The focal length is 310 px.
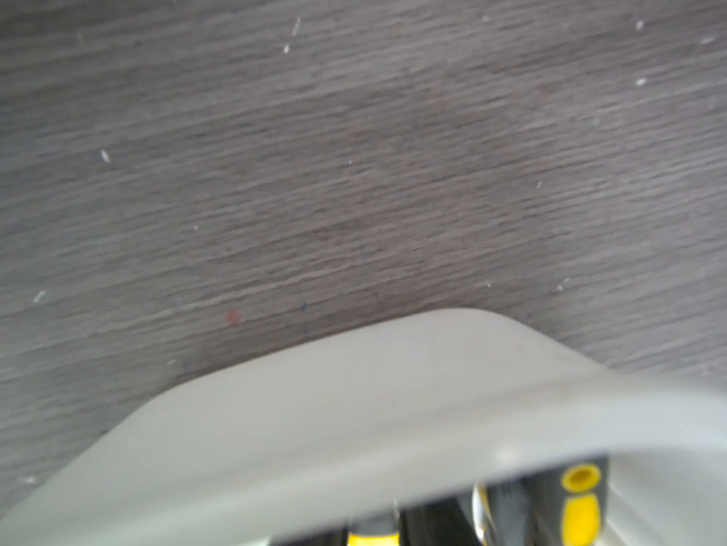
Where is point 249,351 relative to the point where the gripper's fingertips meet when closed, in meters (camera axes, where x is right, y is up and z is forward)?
(-0.035, 0.026, -0.007)

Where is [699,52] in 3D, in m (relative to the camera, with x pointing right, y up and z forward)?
(0.090, 0.055, 0.078)

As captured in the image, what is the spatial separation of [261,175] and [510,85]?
6.9 centimetres

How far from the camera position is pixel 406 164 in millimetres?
81

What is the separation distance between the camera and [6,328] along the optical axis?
0.275ft

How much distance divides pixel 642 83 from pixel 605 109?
1.2 centimetres

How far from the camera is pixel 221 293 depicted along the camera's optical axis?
8.6cm

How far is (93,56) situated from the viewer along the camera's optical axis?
72 mm

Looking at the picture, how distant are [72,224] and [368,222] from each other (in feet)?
0.25

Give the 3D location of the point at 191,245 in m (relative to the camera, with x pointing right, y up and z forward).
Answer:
(-0.046, 0.007, 0.083)

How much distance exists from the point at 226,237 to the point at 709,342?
0.504 ft

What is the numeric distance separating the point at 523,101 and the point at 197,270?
97 millimetres

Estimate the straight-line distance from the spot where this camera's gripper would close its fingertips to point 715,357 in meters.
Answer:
0.12

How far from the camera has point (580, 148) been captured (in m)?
0.08

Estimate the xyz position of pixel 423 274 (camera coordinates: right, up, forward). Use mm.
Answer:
(18, 0, 88)

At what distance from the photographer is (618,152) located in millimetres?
83

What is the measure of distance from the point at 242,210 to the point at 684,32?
125 millimetres

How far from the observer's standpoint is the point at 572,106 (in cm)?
8.0

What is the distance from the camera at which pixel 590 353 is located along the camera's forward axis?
0.316ft

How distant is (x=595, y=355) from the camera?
0.317ft

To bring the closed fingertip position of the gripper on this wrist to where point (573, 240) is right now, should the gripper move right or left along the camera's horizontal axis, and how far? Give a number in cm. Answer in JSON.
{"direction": "right", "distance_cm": 6.0}
